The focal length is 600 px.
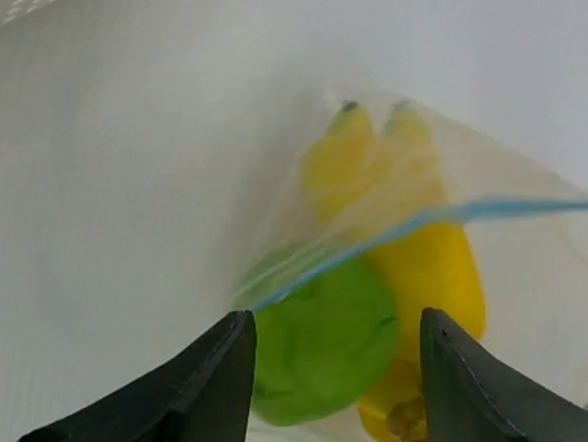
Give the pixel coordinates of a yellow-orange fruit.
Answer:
(439, 287)

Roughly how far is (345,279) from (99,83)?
16.0 centimetres

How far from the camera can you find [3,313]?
0.263 m

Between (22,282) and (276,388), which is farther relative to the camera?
(22,282)

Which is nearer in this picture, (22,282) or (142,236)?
(22,282)

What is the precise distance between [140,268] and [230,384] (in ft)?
0.600

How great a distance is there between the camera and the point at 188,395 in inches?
3.68

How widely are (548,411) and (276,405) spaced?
0.158 metres

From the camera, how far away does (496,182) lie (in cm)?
41.4

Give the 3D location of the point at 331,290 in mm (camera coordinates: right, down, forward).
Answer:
(15, 27, 232)

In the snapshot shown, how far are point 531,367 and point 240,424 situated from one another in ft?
1.065

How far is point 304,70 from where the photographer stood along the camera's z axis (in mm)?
358

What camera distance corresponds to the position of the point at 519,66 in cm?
44.8

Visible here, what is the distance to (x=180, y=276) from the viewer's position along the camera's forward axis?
30.1 centimetres

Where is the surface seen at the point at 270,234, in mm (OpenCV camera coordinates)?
(-13, 8, 327)

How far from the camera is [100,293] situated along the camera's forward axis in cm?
28.3

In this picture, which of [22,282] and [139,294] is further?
[139,294]

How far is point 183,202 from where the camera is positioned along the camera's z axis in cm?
30.9
